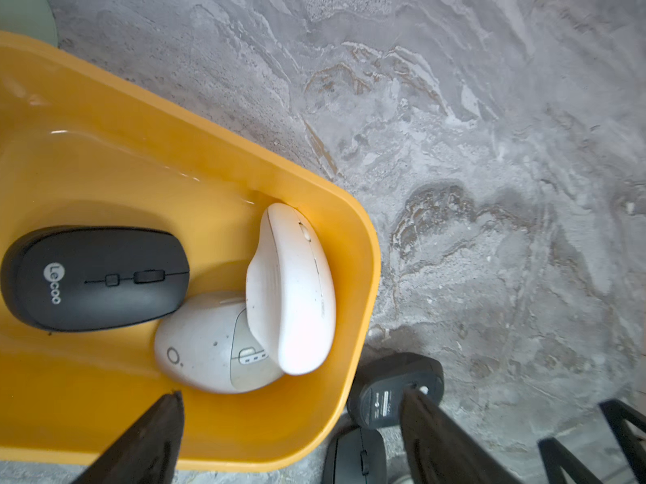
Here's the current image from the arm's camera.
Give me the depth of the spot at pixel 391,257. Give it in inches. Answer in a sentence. The distance between the lens and the spot at pixel 391,257 is 10.7 inches.
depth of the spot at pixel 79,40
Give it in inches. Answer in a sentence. The spot at pixel 79,40 appears at a camera distance of 6.1 inches.
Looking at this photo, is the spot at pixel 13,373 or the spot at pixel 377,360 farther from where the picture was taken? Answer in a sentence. Seen from the camera, of the spot at pixel 13,373 and the spot at pixel 377,360 the further one is the spot at pixel 377,360.
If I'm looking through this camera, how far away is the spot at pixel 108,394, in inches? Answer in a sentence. The range from the camera to the spot at pixel 108,394 is 5.8 inches.
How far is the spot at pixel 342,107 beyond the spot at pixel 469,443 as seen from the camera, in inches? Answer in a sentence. With the spot at pixel 469,443 set to zero depth, the spot at pixel 342,107 sits at 6.6 inches.
